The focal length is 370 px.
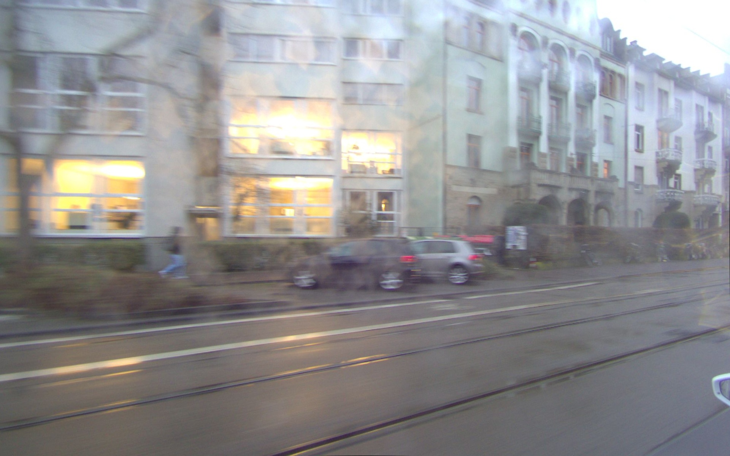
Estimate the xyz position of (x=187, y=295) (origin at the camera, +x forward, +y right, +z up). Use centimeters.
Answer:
(760, -367, -127)

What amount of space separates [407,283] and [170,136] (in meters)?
11.9

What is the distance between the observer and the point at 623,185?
3165cm

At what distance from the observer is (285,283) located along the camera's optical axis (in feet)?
39.0

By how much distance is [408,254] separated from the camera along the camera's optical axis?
10.5 meters

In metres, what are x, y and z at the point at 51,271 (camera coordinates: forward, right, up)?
(8.12, -6.85, -0.86)

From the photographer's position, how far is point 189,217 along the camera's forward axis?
59.1 feet

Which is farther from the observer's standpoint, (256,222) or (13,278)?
(256,222)

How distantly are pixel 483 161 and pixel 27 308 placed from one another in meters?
22.0

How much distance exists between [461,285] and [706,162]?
142 ft

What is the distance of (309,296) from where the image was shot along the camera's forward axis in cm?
920

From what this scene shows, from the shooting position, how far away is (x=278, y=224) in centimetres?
1853

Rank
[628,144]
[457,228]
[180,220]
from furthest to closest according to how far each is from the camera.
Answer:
[628,144] → [457,228] → [180,220]

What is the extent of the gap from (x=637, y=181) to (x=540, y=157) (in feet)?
48.2

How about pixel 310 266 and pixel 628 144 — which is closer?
pixel 310 266

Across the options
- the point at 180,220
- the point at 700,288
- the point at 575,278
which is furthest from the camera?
the point at 180,220

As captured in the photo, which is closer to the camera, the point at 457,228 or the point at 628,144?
the point at 457,228

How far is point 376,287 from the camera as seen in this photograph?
10875mm

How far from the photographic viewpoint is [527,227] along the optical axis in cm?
1691

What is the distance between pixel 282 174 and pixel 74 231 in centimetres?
856

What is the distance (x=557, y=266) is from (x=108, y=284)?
653 inches

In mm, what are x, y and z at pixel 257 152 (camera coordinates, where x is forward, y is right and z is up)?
(18315, -5377, 3653)

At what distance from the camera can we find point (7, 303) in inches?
288
